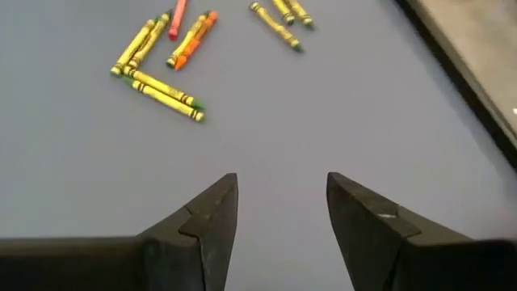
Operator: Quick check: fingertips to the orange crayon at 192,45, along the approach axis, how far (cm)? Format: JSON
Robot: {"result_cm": 21.5}
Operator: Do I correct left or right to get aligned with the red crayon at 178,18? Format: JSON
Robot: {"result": "left"}
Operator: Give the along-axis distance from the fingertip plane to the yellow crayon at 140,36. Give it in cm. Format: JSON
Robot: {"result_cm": 20.9}
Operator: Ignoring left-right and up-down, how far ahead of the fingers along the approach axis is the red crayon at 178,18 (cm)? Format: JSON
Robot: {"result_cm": 23.5}
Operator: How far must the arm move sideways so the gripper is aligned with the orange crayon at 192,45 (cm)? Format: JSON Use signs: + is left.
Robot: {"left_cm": 8.4}
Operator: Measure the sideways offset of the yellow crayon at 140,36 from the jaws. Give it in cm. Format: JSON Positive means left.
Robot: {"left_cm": 13.7}
